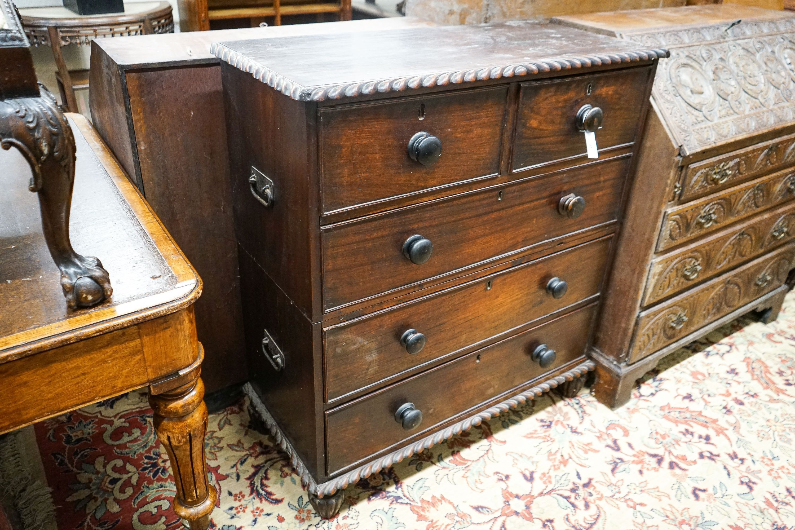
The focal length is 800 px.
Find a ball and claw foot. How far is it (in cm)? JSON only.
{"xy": [84, 281], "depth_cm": 137.2}
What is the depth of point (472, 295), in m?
2.018
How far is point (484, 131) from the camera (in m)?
1.796
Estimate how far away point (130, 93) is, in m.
1.856
